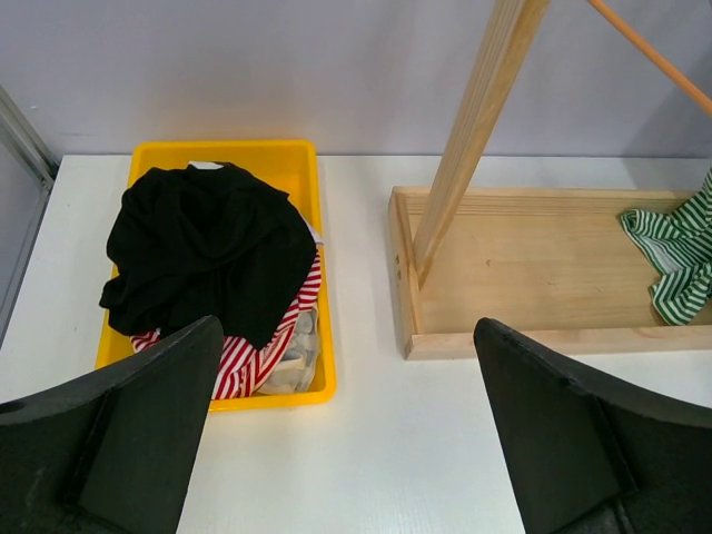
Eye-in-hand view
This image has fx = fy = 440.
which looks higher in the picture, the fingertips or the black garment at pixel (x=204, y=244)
the black garment at pixel (x=204, y=244)
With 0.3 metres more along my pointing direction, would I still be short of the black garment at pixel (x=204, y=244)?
nope
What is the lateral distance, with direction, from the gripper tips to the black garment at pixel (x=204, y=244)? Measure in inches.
left 5.4 inches
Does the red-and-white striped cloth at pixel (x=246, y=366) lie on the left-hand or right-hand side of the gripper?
left
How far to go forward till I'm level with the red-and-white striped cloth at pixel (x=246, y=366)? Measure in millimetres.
approximately 134 millimetres
